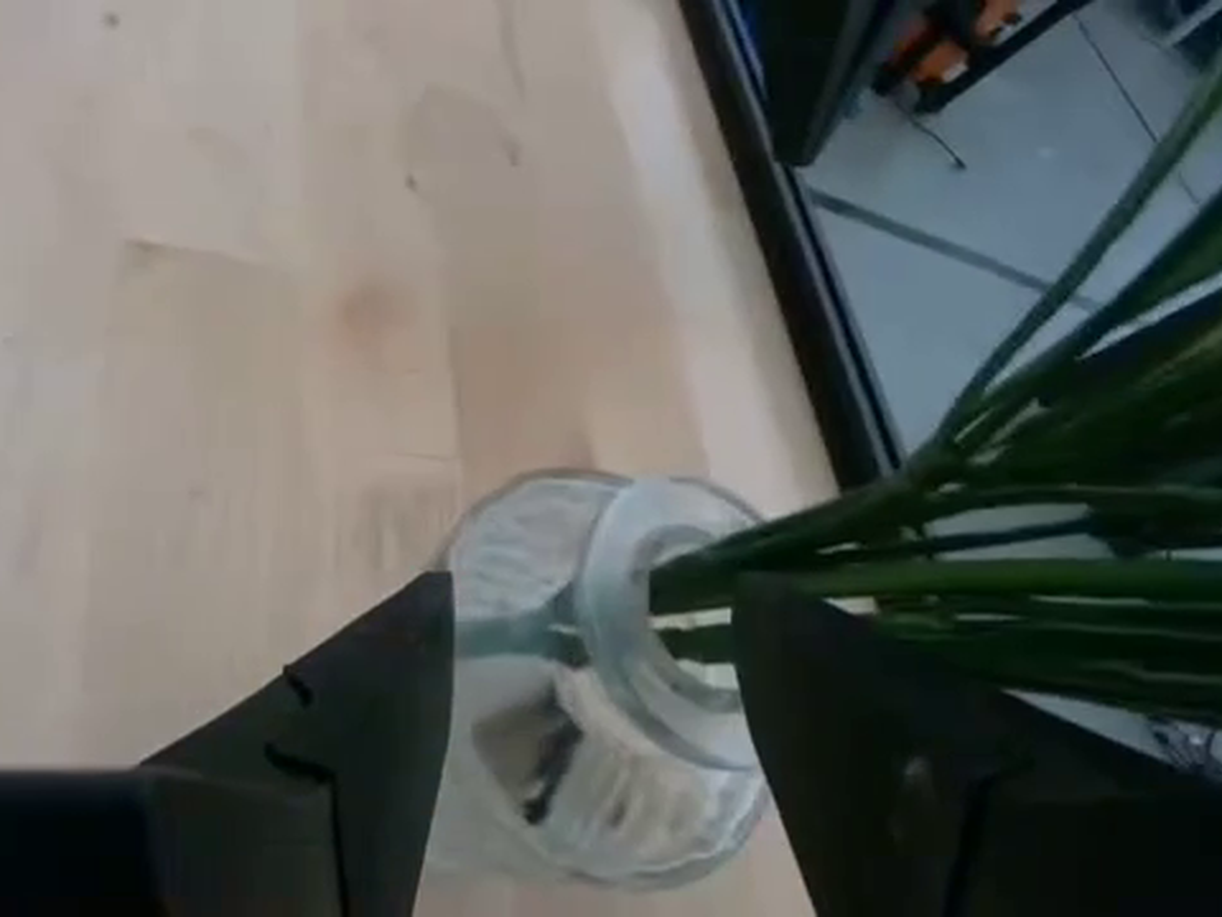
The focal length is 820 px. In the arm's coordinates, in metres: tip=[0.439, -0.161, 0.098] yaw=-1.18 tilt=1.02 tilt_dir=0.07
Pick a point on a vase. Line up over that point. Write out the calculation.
Vase: at (604, 785)
Going straight down, the gripper lands at: (354, 764)
Gap right in the image ≈ 0.017 m
Gap up in the image ≈ -0.017 m
Image right, in the arm's axes = (cos(yaw), sin(yaw)) = (cos(-1.18), sin(-1.18)) = (0.381, -0.925)
Image up, in the arm's axes = (-sin(yaw), cos(yaw)) = (0.925, 0.381)
Move = gap right * image right + gap up * image up = 0.017 * (0.381, -0.925) + (-0.017) * (0.925, 0.381) = (-0.009, -0.022) m
Target = tip + move = (0.439, -0.161) + (-0.009, -0.022) = (0.430, -0.183) m
Length of the move = sqrt((-0.009)^2 + (-0.022)^2) = 0.024 m
Lined up already (within 0.02 m)? 0.024 >= 0.02, so no
